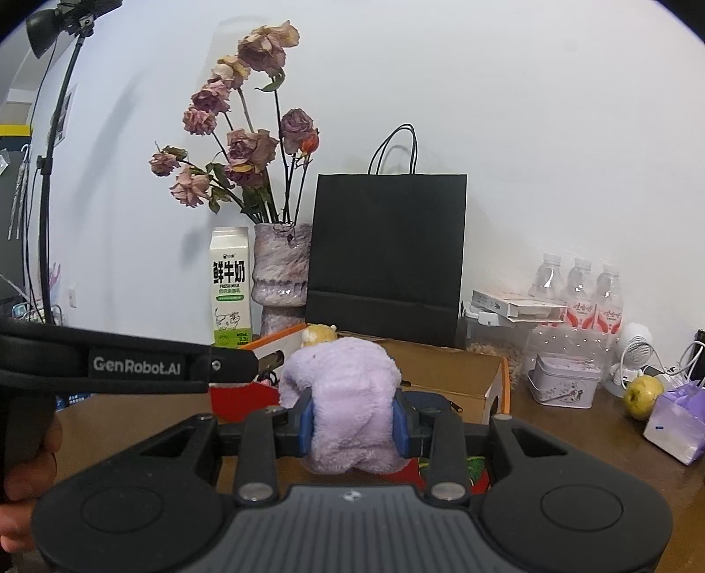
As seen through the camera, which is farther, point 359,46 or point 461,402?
point 359,46

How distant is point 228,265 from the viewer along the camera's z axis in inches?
21.17

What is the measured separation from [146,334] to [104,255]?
0.384 metres

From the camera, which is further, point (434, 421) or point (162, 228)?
point (162, 228)

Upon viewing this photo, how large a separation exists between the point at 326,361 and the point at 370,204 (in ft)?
1.316

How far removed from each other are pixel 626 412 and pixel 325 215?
59.3cm

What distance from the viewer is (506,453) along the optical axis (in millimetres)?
68

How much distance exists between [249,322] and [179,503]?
55.0 centimetres

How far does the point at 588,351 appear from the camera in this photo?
1.497 feet

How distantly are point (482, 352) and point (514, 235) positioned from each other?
22.1 cm

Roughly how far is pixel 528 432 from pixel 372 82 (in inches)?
26.74

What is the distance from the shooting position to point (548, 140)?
0.450 metres

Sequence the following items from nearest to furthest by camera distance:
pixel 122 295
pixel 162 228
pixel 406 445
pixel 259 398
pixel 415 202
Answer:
pixel 406 445, pixel 259 398, pixel 415 202, pixel 162 228, pixel 122 295

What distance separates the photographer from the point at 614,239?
44.4cm

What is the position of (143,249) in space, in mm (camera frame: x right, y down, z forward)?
(-647, -209, 840)

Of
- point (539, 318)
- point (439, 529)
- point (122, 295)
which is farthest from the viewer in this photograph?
point (122, 295)

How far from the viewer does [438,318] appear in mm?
474

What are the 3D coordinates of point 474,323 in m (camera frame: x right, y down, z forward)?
(0.178, 0.009, 0.464)

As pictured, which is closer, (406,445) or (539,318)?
(406,445)

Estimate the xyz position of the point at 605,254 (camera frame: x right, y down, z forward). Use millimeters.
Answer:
(455, -113, 456)

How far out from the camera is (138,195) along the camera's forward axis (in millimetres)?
815

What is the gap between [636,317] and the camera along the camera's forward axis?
1.482 ft

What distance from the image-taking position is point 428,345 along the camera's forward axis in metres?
0.468
